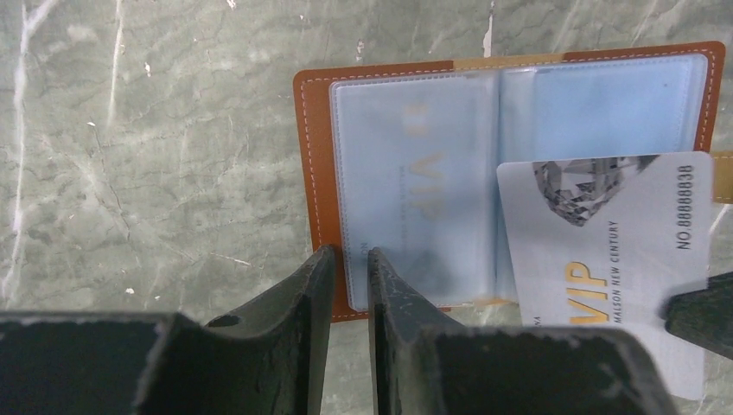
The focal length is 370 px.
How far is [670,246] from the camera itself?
105 mm

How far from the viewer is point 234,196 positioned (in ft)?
0.48

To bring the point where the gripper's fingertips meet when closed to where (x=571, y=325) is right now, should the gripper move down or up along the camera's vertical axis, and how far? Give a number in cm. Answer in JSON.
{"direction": "down", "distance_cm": 2.4}

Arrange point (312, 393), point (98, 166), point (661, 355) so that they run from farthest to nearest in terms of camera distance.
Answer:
point (98, 166) → point (661, 355) → point (312, 393)

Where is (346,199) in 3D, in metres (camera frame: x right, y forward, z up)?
(-0.007, 0.144, 0.004)

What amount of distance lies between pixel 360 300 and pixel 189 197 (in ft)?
0.26

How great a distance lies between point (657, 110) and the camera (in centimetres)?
13.7

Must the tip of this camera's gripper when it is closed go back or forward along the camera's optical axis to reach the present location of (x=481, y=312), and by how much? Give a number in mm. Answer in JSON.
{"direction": "forward", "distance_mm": 22}

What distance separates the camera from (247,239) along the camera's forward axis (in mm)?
153

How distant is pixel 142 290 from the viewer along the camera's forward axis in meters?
0.15

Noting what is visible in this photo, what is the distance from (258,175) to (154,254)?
2.17 inches

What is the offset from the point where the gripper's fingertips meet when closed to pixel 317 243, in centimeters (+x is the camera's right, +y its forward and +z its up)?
(-1.3, 0.2, 0.4)

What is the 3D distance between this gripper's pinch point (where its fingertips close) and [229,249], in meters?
0.05

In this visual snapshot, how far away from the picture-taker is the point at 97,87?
0.13 meters

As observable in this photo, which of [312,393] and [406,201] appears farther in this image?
[406,201]

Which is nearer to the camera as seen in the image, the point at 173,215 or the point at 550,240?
the point at 550,240

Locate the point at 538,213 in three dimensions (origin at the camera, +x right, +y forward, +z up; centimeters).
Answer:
(5.8, 12.6, -0.1)

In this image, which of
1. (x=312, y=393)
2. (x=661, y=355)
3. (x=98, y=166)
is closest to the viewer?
(x=312, y=393)

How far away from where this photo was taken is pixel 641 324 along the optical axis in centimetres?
11.8

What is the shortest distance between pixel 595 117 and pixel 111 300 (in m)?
0.21

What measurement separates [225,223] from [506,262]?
116 millimetres

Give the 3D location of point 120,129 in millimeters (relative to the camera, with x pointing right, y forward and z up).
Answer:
(-91, 137, 30)

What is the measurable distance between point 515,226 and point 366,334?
0.08m

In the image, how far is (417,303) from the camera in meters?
0.09

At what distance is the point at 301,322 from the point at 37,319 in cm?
4.9

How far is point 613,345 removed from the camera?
0.03 meters
